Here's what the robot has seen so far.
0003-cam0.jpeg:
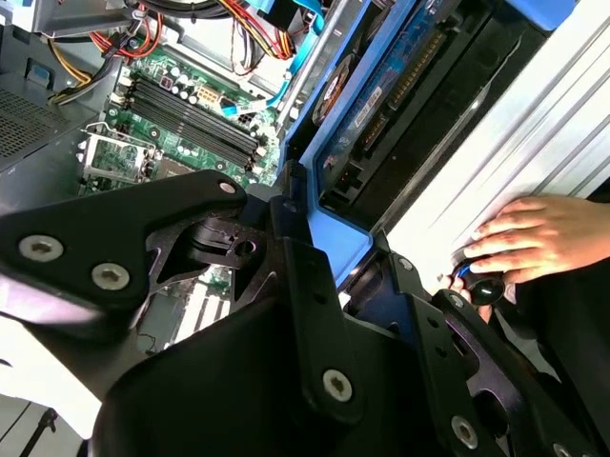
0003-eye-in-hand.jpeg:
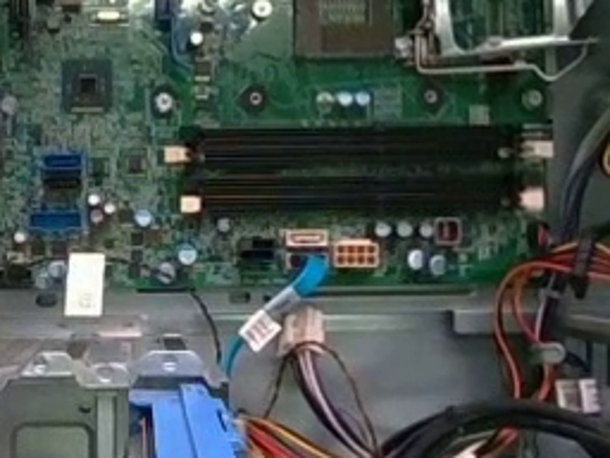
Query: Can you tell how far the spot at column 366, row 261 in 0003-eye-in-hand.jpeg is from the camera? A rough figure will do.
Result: The image puts the spot at column 366, row 261 in 0003-eye-in-hand.jpeg at a depth of 16 inches.
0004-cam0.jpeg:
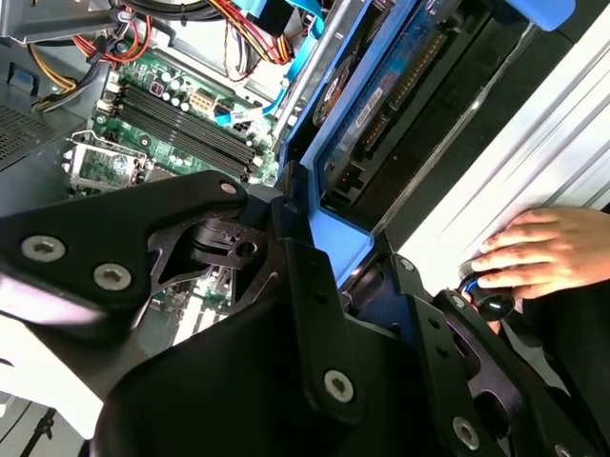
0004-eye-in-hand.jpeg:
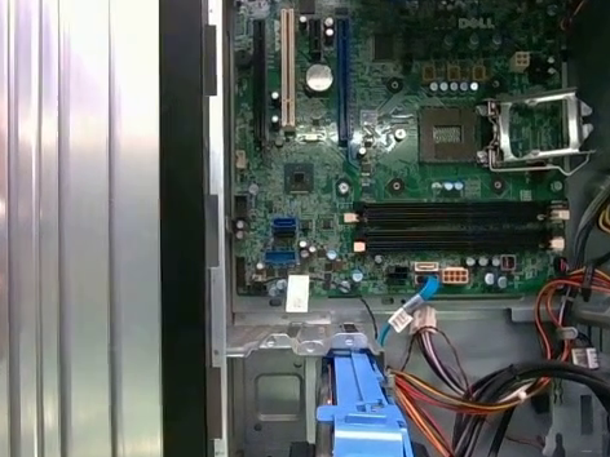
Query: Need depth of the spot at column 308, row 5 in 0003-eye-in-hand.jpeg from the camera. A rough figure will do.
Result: Relative to the camera, the spot at column 308, row 5 in 0003-eye-in-hand.jpeg sits at a depth of 16 inches.
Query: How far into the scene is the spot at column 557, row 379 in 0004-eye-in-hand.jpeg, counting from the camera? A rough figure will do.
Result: Relative to the camera, the spot at column 557, row 379 in 0004-eye-in-hand.jpeg sits at a depth of 13 inches.
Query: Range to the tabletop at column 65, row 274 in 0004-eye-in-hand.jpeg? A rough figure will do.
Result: The tabletop at column 65, row 274 in 0004-eye-in-hand.jpeg lies at roughly 16 inches from the camera.
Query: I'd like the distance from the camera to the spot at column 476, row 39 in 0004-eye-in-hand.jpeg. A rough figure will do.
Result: From where the picture was taken, the spot at column 476, row 39 in 0004-eye-in-hand.jpeg is about 15 inches away.
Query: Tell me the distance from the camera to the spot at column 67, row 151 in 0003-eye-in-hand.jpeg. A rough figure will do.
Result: The spot at column 67, row 151 in 0003-eye-in-hand.jpeg appears at a camera distance of 15 inches.
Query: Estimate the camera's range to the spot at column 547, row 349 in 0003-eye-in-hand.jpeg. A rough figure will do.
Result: By my estimate, the spot at column 547, row 349 in 0003-eye-in-hand.jpeg is 16 inches from the camera.
